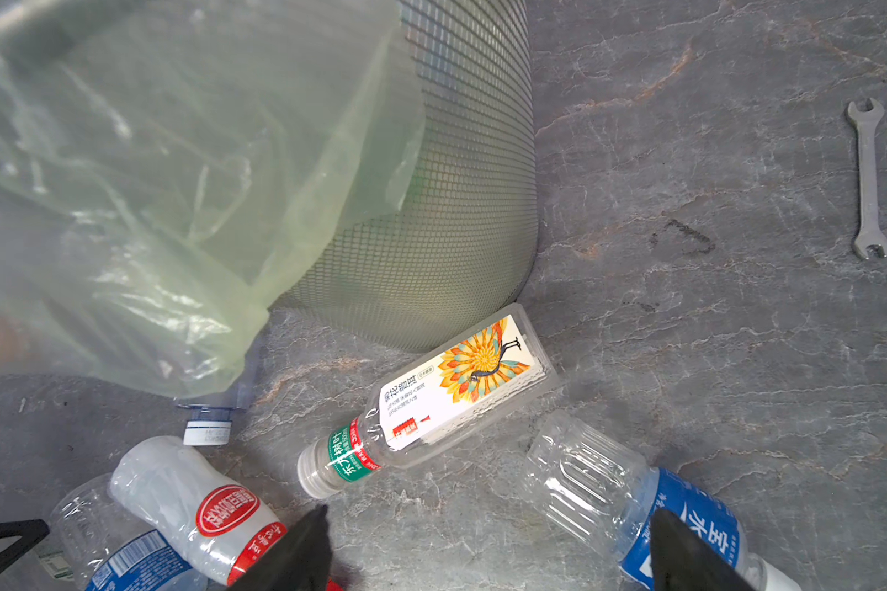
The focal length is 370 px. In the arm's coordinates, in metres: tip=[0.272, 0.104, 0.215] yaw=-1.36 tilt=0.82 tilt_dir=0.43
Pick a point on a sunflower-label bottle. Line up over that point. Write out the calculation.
Sunflower-label bottle: pixel (433, 403)
Where the gripper would land: (537, 486)
Offset right in the image ≈ -0.068 m
Offset up in the image ≈ 0.048 m
Image right, in the arm's axes = (cos(yaw), sin(yaw)) = (cos(-1.36), sin(-1.36)) = (0.209, -0.978)
Image up, in the arm's axes = (-sin(yaw), cos(yaw)) = (0.978, 0.209)
Move = offset right × image right + offset up × image up = -0.068 × (0.209, -0.978) + 0.048 × (0.978, 0.209) = (0.033, 0.077) m
Target = tip + move = (0.272, 0.104) + (0.033, 0.077) = (0.305, 0.181) m
Length of the move = √(0.033² + 0.077²) = 0.084 m
Lined up already (within 0.02 m)? 0.084 ≥ 0.02, so no
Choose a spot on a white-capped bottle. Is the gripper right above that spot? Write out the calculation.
White-capped bottle: pixel (594, 486)
Where the gripper would land: (537, 486)
Offset right in the image ≈ 0.034 m
Offset up in the image ≈ 0.001 m
Image right, in the arm's axes = (cos(yaw), sin(yaw)) = (cos(-1.36), sin(-1.36)) = (0.209, -0.978)
Image up, in the arm's axes = (-sin(yaw), cos(yaw)) = (0.978, 0.209)
Move = offset right × image right + offset up × image up = 0.034 × (0.209, -0.978) + 0.001 × (0.978, 0.209) = (0.008, -0.033) m
Target = tip + move = (0.272, 0.104) + (0.008, -0.033) = (0.280, 0.071) m
Length of the move = √(0.008² + (-0.033)²) = 0.034 m
Lined up (within 0.02 m)? 0.034 ≥ 0.02, so no
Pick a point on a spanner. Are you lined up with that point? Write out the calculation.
Spanner: pixel (866, 118)
Where the gripper would land: (537, 486)
Offset right in the image ≈ 0.277 m
Offset up in the image ≈ 0.263 m
Image right, in the arm's axes = (cos(yaw), sin(yaw)) = (cos(-1.36), sin(-1.36)) = (0.209, -0.978)
Image up, in the arm's axes = (-sin(yaw), cos(yaw)) = (0.978, 0.209)
Move = offset right × image right + offset up × image up = 0.277 × (0.209, -0.978) + 0.263 × (0.978, 0.209) = (0.315, -0.216) m
Target = tip + move = (0.272, 0.104) + (0.315, -0.216) = (0.587, -0.112) m
Length of the move = √(0.315² + (-0.216)²) = 0.382 m
Lined up (within 0.02 m)? 0.382 ≥ 0.02, so no
